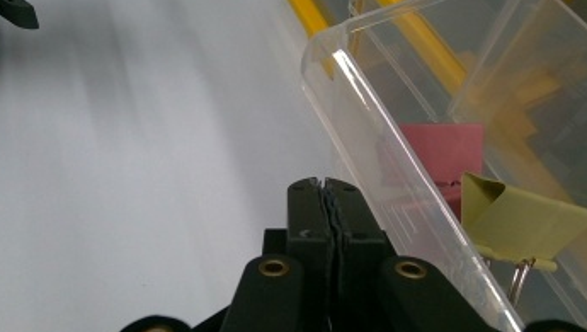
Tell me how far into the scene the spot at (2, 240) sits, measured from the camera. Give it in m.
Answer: It's about 0.280 meters away.
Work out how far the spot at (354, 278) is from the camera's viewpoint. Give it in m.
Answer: Estimated at 0.077 meters.
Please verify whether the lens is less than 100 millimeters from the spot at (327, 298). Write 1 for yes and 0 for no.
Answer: 1
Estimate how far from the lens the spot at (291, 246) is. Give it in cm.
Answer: About 7.7 centimeters from the camera.
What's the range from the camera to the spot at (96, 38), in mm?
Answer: Close to 381 millimeters.
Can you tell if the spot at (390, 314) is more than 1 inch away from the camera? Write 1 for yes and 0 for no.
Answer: 1
